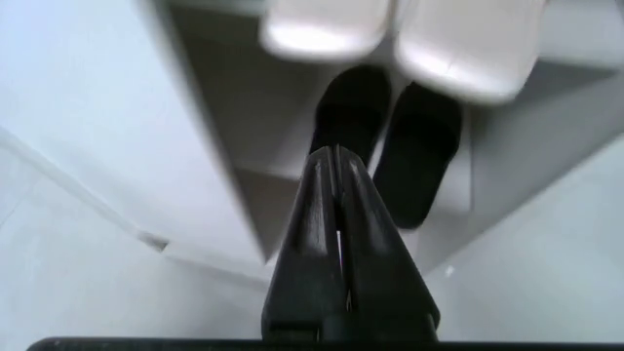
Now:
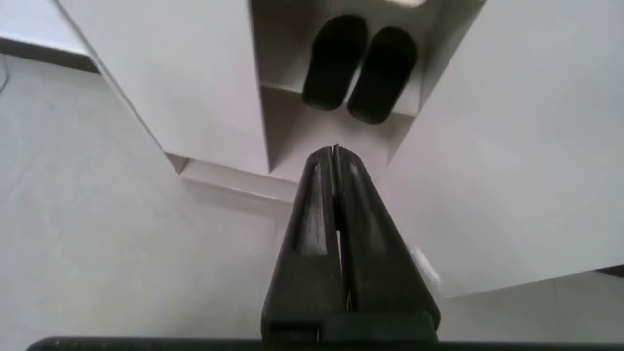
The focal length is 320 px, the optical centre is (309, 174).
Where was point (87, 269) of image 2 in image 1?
out of view
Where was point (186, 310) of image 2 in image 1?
out of view
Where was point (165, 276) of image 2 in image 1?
out of view
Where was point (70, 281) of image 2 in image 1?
out of view
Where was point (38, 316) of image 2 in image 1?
out of view
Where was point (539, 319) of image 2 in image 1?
out of view
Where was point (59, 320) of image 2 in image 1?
out of view
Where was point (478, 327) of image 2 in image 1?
out of view
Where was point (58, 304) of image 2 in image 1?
out of view
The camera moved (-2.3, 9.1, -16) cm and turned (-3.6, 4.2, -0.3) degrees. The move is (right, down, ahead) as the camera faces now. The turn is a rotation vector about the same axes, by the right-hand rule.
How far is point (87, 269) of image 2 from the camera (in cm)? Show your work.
In image 1: out of view, so can't triangulate
Estimated depth ≈ 76.9 cm
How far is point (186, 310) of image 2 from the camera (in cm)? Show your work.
In image 1: out of view, so can't triangulate
Estimated depth ≈ 74.0 cm
